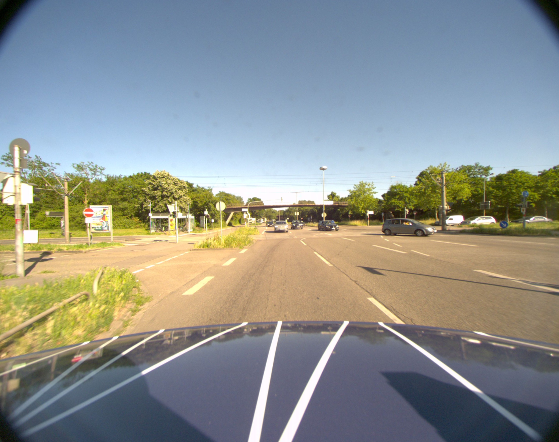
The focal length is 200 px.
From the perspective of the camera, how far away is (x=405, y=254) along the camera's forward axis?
9.02m

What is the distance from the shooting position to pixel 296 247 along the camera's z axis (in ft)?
40.5

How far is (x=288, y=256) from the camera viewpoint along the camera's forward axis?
31.2ft

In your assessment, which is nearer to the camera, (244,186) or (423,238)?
(423,238)

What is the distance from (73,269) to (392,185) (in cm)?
6299

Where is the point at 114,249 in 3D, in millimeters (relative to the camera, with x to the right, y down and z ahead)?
(-11210, 1764, 13277)

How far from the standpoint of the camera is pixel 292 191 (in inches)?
2840

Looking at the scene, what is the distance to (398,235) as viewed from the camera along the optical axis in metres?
19.1

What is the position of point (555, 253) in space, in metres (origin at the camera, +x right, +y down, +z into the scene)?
(11.46, 1.28, 8.17)

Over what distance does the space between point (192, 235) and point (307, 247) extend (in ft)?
64.5

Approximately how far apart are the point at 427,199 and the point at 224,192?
2088 inches

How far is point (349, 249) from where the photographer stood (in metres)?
10.9

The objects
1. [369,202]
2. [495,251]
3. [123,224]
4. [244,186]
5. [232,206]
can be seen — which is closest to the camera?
[495,251]

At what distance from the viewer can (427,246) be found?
37.4 feet

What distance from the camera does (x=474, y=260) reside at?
7.41 metres

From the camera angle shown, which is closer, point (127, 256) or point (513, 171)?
point (127, 256)

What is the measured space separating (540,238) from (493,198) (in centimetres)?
3885

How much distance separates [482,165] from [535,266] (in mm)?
61788

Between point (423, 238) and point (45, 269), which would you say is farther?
point (423, 238)

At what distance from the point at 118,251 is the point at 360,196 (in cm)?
4522

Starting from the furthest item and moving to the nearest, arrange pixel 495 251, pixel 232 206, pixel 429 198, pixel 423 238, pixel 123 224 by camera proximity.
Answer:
pixel 232 206 → pixel 429 198 → pixel 123 224 → pixel 423 238 → pixel 495 251

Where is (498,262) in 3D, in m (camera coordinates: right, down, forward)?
(7.72, 1.40, 6.95)

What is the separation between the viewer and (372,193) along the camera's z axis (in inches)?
1933
